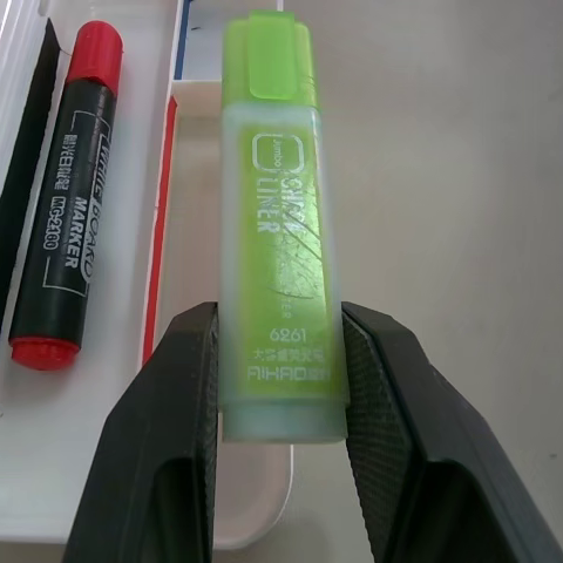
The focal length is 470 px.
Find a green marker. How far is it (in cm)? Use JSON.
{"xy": [283, 370], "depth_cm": 8.4}
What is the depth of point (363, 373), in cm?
7.8
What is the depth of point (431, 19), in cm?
17.5
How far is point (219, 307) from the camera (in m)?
0.093
